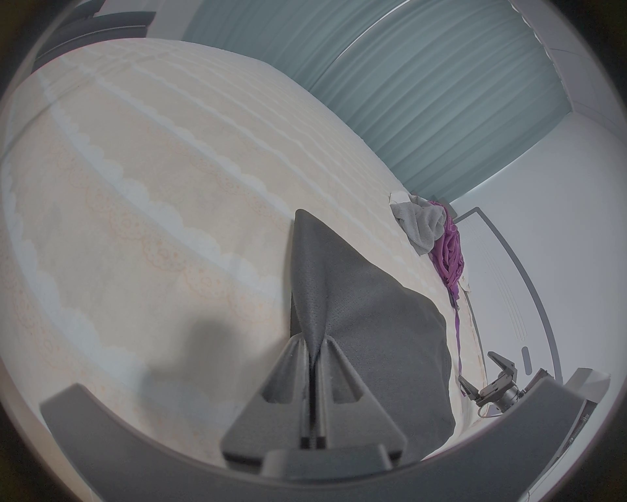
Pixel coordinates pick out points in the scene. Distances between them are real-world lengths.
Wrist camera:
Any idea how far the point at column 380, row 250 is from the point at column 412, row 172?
161.5 centimeters
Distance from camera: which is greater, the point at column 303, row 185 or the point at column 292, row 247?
the point at column 303, row 185
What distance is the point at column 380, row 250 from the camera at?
24.3 centimeters
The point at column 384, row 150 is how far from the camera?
131.9 centimeters
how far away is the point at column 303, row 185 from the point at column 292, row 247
9.4 centimeters
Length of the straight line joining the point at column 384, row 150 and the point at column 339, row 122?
72.4 centimeters
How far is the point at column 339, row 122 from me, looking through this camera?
81.3 centimeters
